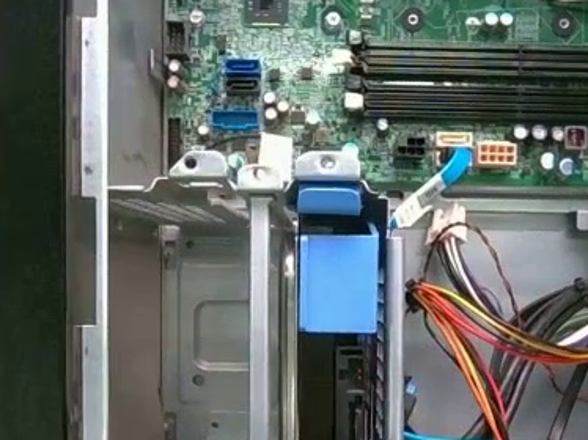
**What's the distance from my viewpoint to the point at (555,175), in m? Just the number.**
0.312

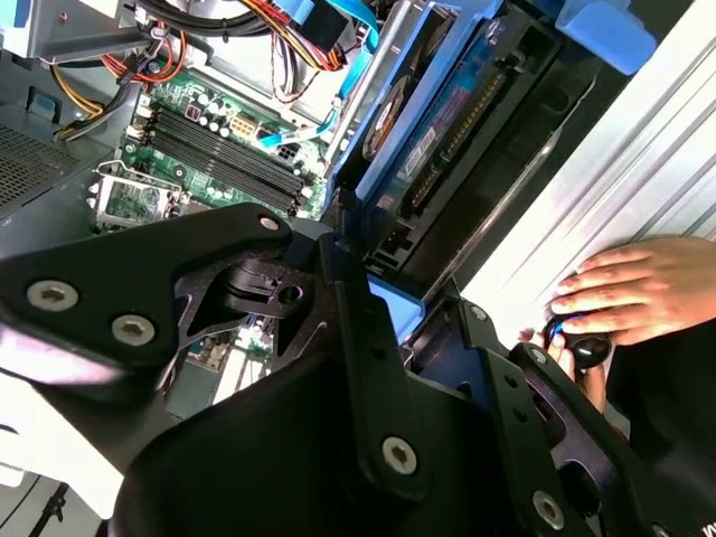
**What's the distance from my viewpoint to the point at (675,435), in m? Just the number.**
0.605

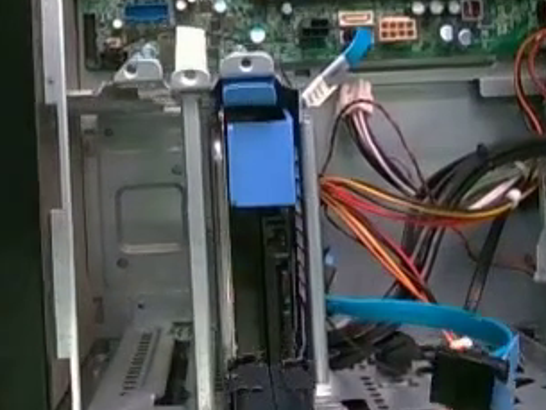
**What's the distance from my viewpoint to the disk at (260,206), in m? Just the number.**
0.235

